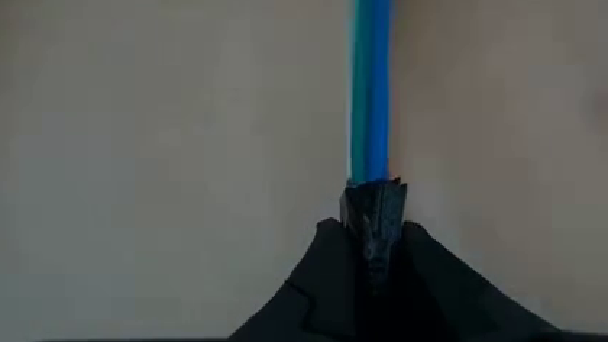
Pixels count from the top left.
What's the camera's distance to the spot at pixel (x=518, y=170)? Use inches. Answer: About 4.9in
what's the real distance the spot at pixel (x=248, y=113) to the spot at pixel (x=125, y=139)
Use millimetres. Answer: About 40mm
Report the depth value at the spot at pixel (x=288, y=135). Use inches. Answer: About 5.5in
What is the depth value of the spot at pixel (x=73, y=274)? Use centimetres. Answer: About 13.5cm
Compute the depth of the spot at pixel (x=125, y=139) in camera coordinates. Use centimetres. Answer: About 15.1cm
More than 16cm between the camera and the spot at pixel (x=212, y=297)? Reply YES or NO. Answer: NO
